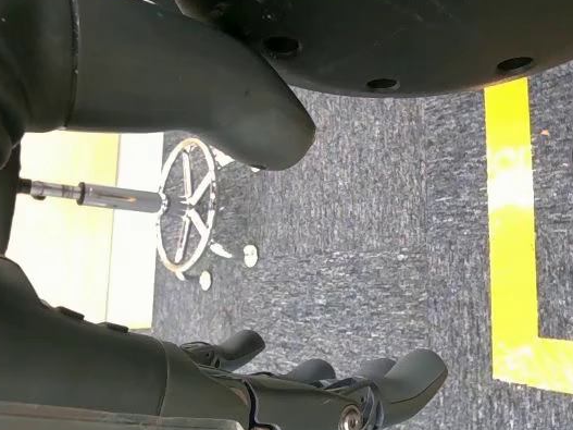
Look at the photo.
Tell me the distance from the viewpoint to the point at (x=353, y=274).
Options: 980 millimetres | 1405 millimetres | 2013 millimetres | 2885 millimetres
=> 980 millimetres
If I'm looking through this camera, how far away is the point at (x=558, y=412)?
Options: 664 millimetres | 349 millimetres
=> 664 millimetres
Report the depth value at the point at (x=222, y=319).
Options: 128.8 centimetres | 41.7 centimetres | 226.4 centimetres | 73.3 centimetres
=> 128.8 centimetres
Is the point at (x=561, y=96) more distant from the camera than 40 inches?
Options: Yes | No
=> No
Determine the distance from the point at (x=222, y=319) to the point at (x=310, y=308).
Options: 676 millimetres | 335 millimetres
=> 335 millimetres
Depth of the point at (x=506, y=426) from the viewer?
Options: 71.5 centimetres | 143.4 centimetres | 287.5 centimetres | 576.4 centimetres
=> 71.5 centimetres
